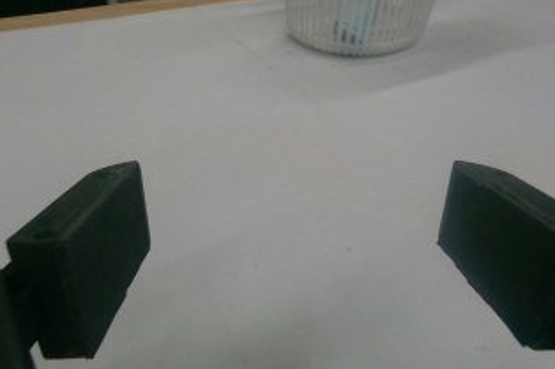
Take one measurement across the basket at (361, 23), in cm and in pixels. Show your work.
Real size ≈ 11.5 cm
Edge pixels: (287, 26), (425, 26)
Apparent size = 425 - 287 = 138 px
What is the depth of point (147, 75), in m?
0.277
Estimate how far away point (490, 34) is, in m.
0.372
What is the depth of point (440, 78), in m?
0.298
